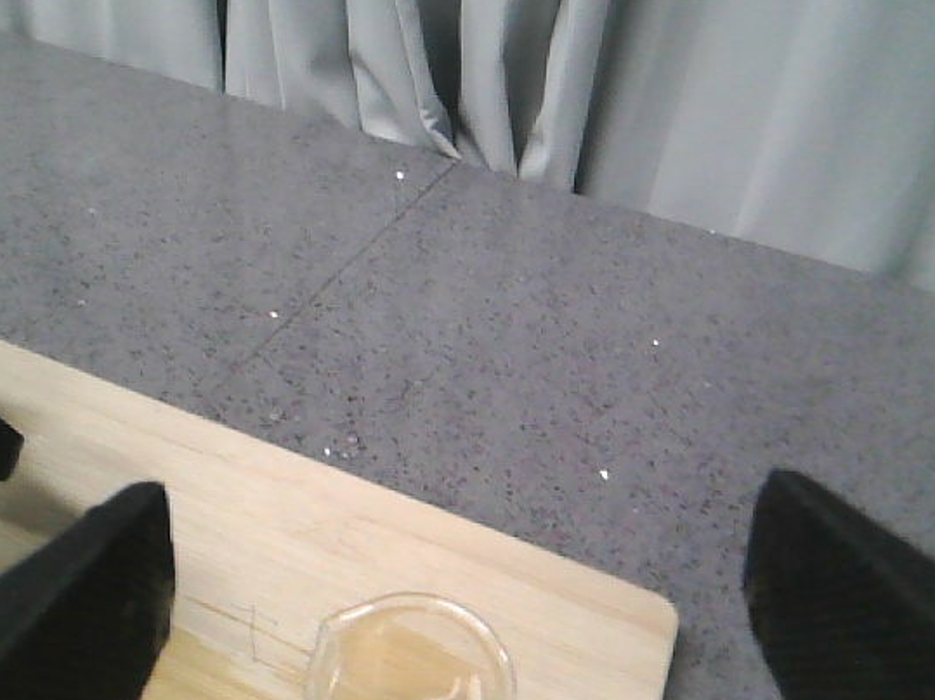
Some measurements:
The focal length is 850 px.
Query: The pale wooden board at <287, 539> closer than 10 cm to the fingertips?
A) No
B) Yes
Result: A
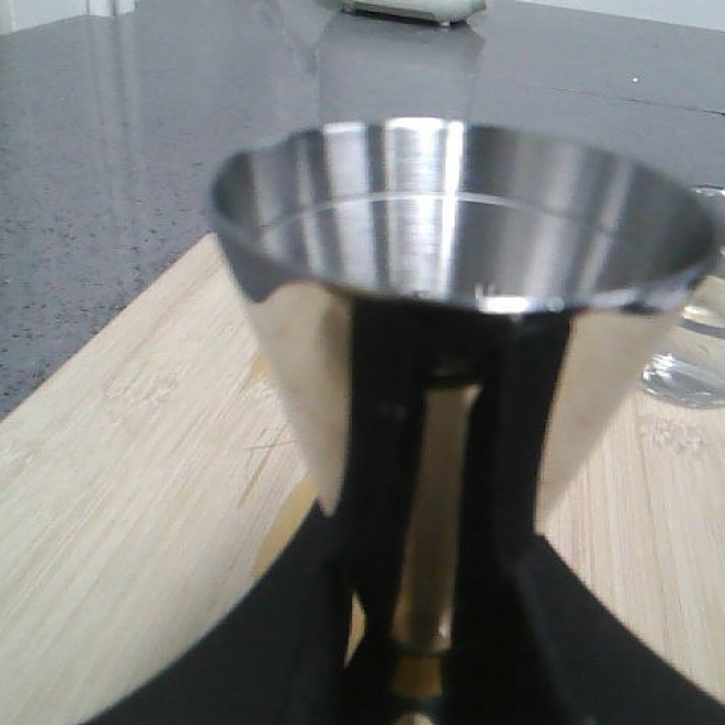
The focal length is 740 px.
Query: The pale wooden board at <111, 520> closer than 20 cm to the fingertips?
A) No
B) Yes
Result: B
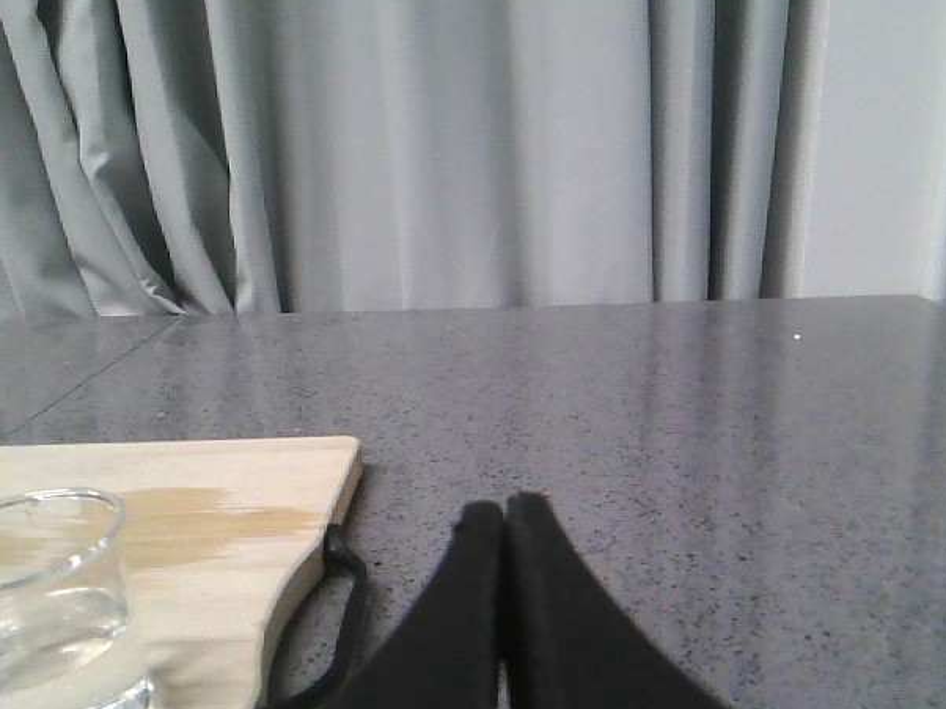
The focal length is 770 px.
Query: The pale wooden board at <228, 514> closer than 10 cm to the fingertips?
A) Yes
B) No
Result: B
